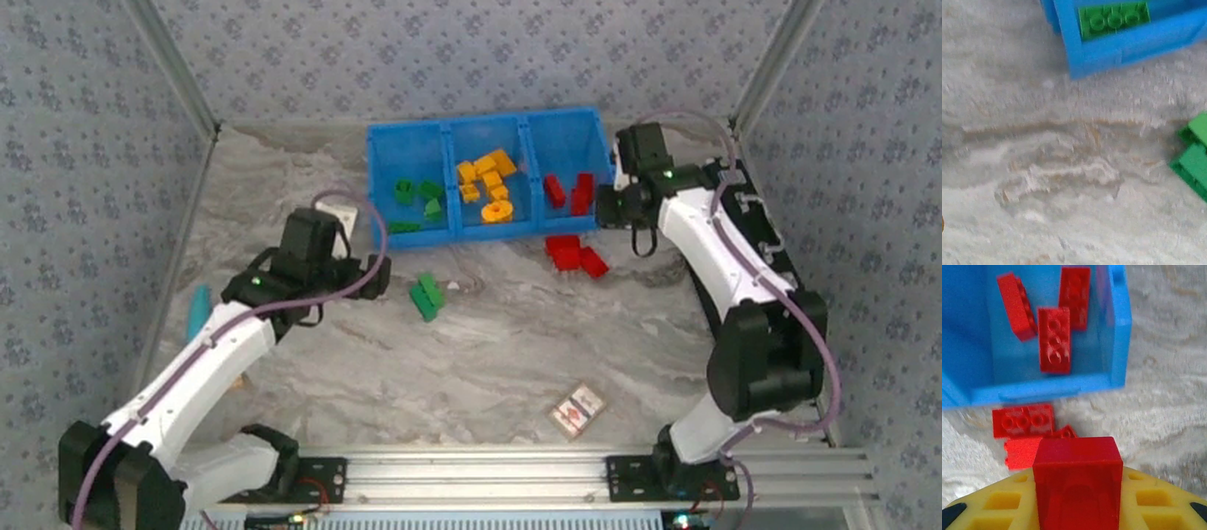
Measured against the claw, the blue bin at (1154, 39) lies right.
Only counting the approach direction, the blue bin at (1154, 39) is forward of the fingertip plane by 16.3 cm.
